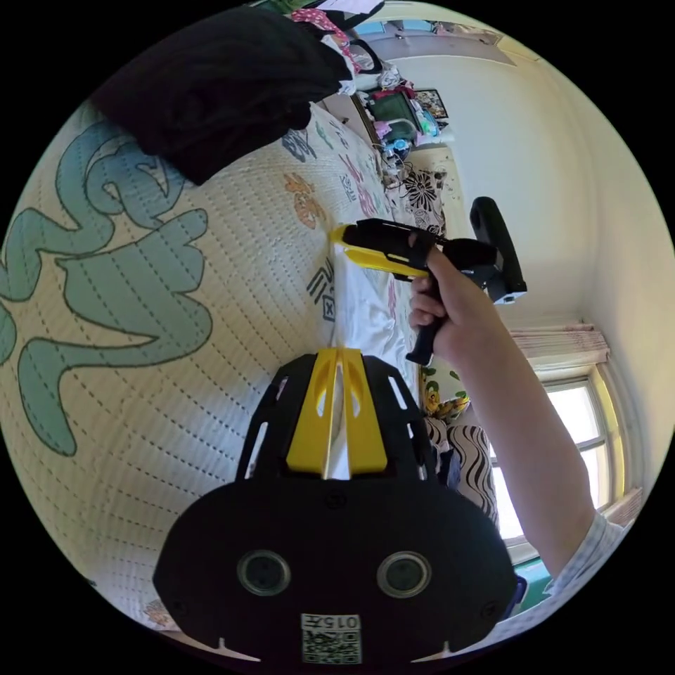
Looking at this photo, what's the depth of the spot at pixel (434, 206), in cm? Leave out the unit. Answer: 135
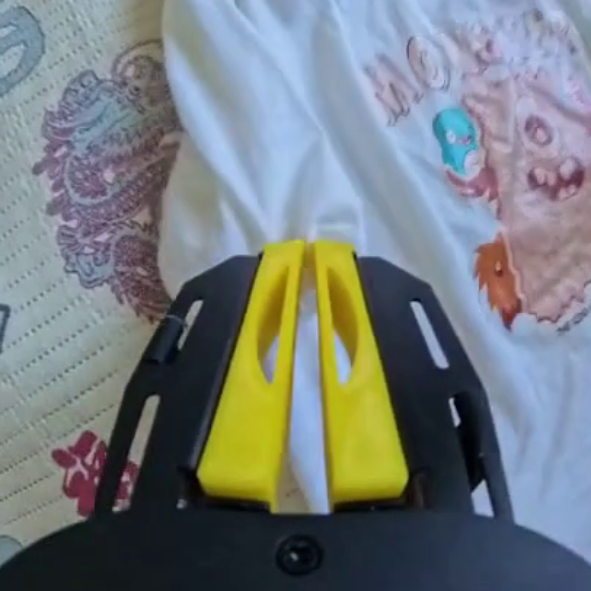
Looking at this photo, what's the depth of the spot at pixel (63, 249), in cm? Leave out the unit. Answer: 22
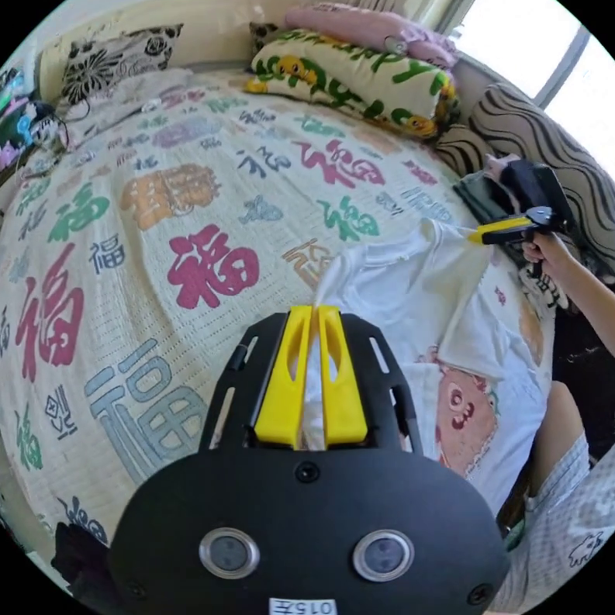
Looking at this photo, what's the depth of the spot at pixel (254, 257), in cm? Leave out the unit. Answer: 33
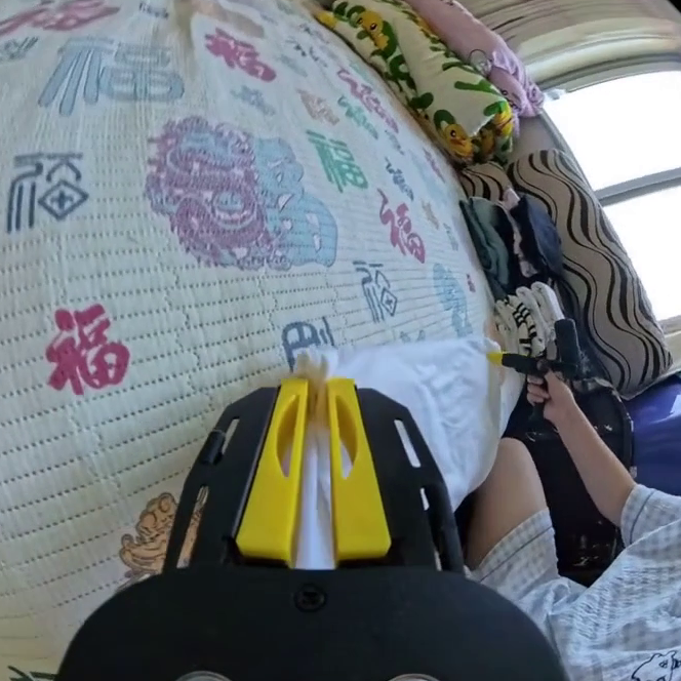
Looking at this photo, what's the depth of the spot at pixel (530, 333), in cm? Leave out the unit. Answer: 78
